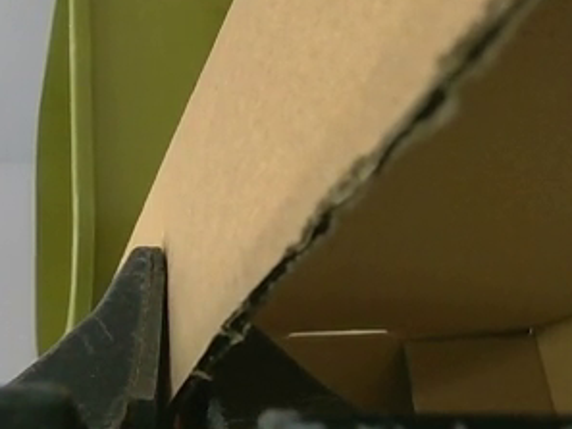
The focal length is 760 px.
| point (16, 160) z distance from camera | 98 centimeters. |
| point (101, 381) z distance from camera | 8 centimeters. |
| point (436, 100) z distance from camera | 6 centimeters. |
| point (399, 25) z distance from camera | 6 centimeters. |
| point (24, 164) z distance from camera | 99 centimeters. |
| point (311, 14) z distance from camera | 9 centimeters. |
